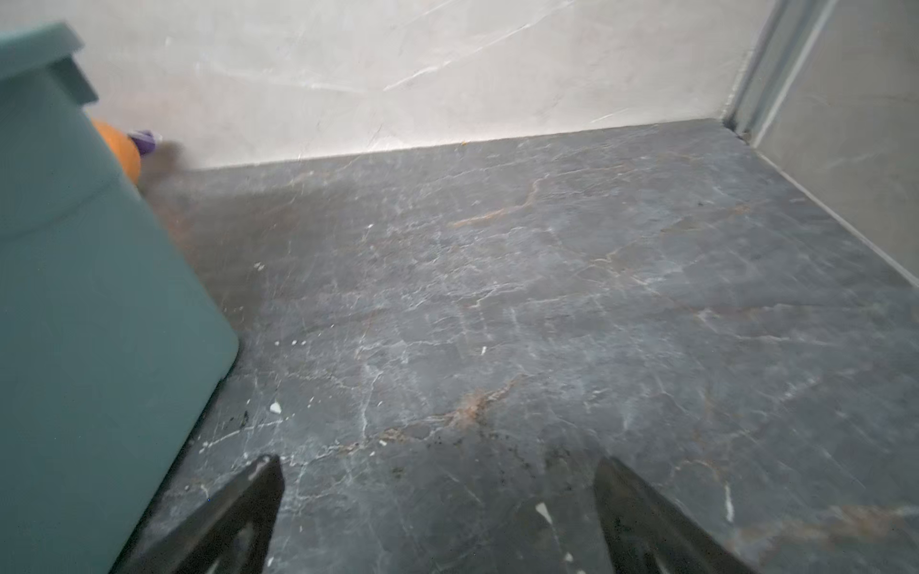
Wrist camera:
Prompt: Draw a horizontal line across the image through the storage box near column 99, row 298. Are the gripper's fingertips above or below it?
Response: The gripper's fingertips appear below the storage box near column 99, row 298 in the image.

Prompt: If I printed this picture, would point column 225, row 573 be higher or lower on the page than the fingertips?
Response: In the picture, point column 225, row 573 appears lower than the fingertips.

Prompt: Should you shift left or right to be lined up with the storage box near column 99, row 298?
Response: I'm going with left.

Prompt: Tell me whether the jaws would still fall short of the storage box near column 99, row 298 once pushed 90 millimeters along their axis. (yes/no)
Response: no

